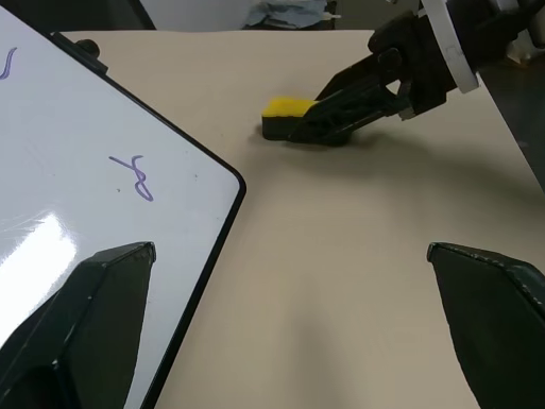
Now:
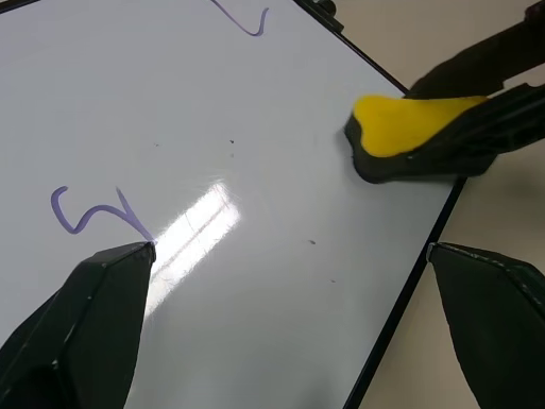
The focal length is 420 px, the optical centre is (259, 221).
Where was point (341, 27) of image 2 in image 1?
[105, 68]
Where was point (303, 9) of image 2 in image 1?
[60, 48]
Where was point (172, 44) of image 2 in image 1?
out of view
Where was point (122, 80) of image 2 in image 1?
out of view
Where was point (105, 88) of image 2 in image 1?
out of view
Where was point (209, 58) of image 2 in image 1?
out of view
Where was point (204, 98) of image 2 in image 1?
out of view
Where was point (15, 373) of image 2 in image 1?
on the gripper
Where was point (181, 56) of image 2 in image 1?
out of view
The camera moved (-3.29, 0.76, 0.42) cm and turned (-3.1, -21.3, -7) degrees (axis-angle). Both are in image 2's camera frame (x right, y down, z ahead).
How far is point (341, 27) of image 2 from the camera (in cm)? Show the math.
Same point in image 1: (105, 68)
Lens distortion: small
Corrected for the turn = (105, 68) rotated by (3.1, 21.3, 7) degrees = (286, 43)
Shift in x = 286 - 341 = -55 px
Pixels from centre = 286 - 259 = 27 px
Depth = (focal length · move right - pixels from centre · move ahead) / shift = (420 · (-3.29) - 27 · 0.42) / (-55) = (-1381.8 - 11.34) / (-55) = -1393.14 / (-55) = 25.3 cm
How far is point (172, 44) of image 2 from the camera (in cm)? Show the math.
Same point in image 1: out of view, so can't triangulate
Depth by eye ≈ 19.2 cm
